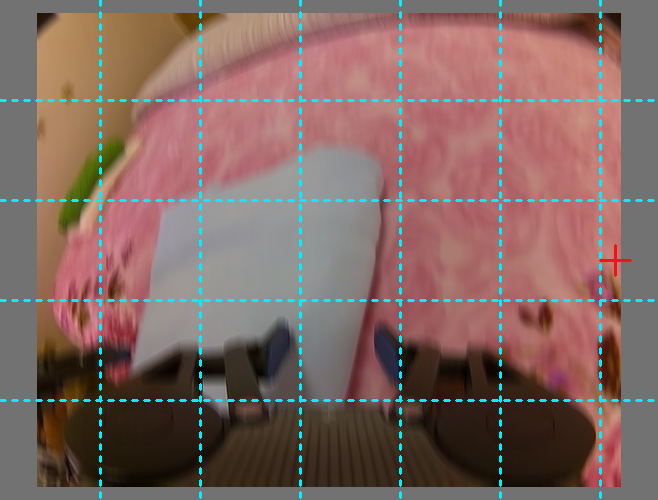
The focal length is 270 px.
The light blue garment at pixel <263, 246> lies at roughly 17 centimetres from the camera.
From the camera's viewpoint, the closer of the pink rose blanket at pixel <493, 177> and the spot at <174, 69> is the pink rose blanket at pixel <493, 177>.
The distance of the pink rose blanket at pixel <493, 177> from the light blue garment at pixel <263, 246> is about 21 centimetres.
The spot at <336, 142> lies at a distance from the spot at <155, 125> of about 74 centimetres.
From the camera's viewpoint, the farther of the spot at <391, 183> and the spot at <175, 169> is the spot at <175, 169>.
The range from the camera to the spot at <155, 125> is 66 centimetres.
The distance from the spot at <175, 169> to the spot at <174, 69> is 56 centimetres.
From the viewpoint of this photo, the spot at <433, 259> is 19 centimetres away.
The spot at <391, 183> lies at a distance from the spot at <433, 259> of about 9 centimetres.
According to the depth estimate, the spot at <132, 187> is 51 centimetres from the camera.
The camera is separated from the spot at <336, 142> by 30 centimetres.
